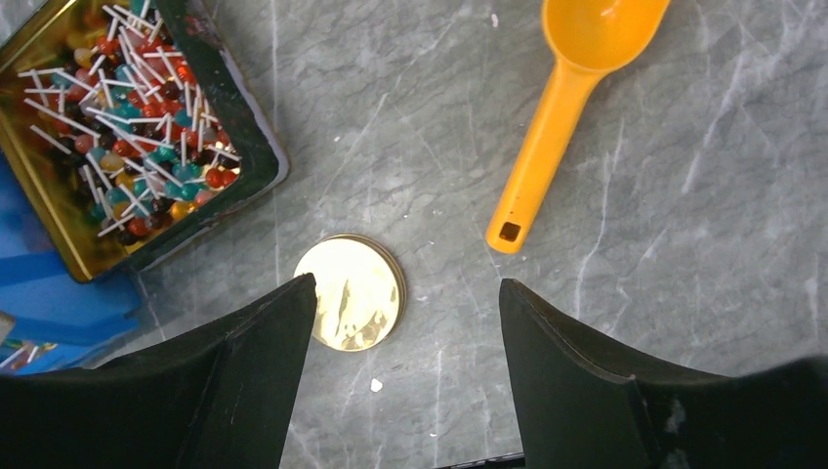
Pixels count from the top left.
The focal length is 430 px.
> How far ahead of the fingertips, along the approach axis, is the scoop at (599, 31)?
0.153 m.
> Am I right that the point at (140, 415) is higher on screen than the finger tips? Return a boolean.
False.
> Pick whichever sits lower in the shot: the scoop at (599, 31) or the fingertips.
The fingertips.
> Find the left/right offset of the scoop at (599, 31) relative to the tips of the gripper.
Right: 0.103 m.
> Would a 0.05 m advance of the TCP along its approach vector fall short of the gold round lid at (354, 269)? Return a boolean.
True
